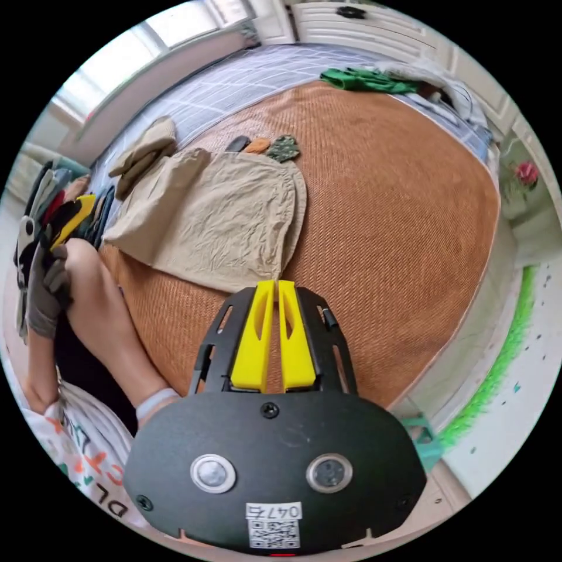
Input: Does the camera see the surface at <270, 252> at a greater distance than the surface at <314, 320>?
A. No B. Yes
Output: B
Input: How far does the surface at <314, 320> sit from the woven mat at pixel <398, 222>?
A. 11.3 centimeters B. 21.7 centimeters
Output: B
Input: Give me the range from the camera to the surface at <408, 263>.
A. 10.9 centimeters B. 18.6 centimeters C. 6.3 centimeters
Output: B
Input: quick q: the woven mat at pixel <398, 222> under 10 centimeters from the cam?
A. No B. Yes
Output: A
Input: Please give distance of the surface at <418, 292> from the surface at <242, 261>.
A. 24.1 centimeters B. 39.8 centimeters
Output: A
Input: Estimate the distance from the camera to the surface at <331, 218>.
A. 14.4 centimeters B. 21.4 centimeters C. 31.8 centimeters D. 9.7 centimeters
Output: B
